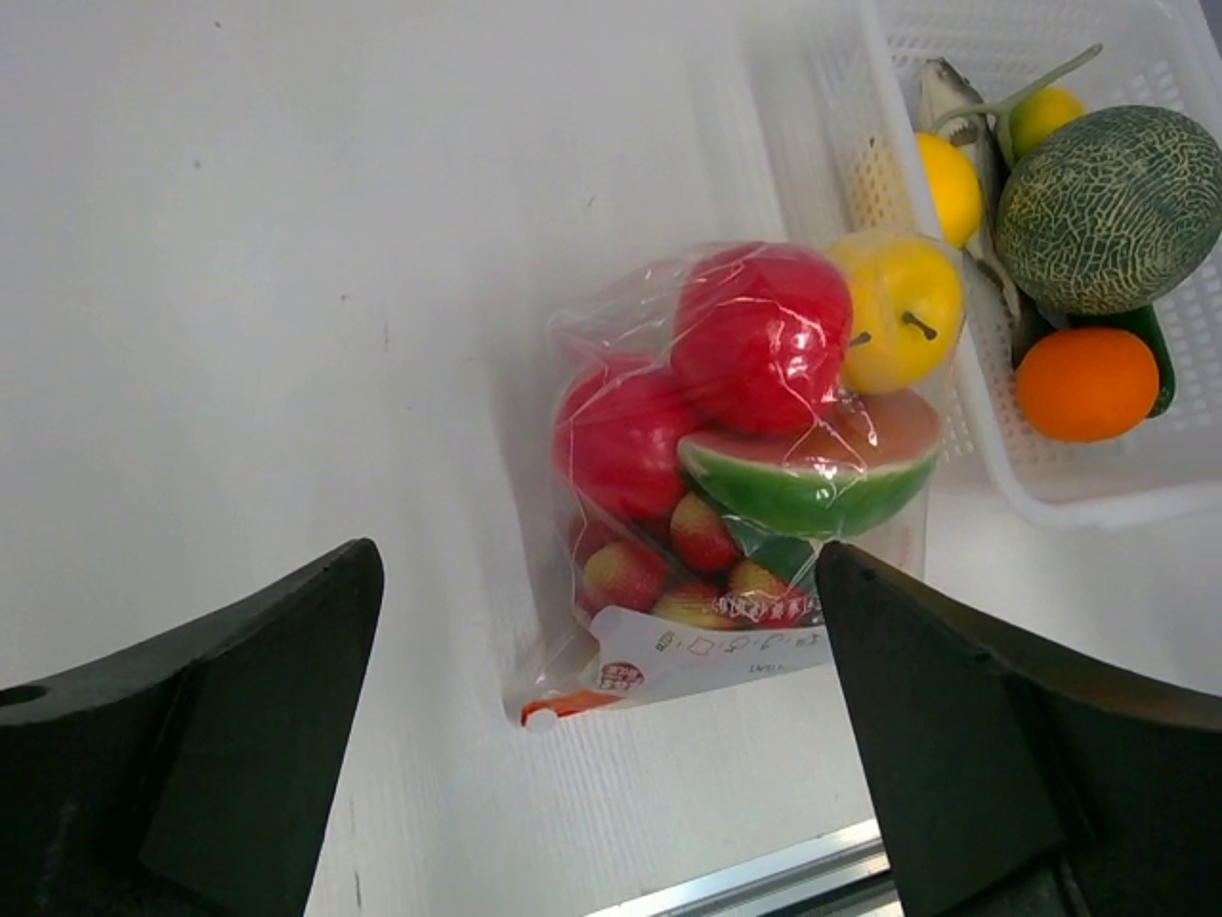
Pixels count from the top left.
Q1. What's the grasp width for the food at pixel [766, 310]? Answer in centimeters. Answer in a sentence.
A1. For the food at pixel [766, 310], the width is 7.0 centimeters.

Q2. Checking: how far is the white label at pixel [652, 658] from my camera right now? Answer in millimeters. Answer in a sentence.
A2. The white label at pixel [652, 658] lies at roughly 336 millimeters from the camera.

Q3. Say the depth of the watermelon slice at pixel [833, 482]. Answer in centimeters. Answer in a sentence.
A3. Seen from the camera, the watermelon slice at pixel [833, 482] lies at a depth of 30.9 centimeters.

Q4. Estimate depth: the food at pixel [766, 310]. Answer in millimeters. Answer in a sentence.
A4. The estimated depth of the food at pixel [766, 310] from the camera is 295 millimeters.

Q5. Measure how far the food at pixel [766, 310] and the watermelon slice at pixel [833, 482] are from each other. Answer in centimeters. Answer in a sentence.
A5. The distance of the food at pixel [766, 310] from the watermelon slice at pixel [833, 482] is about 7.6 centimeters.

